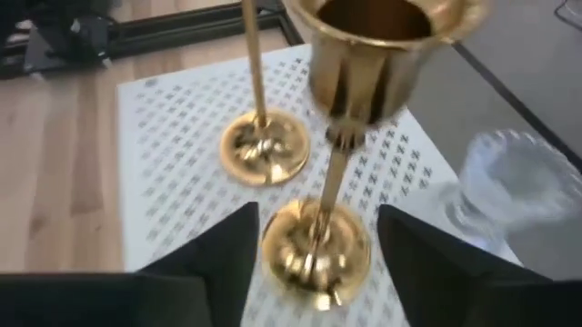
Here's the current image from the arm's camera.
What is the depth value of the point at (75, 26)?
0.464 m.
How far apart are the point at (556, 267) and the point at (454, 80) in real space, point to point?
1.052 m.
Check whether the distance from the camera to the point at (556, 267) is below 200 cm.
Yes.
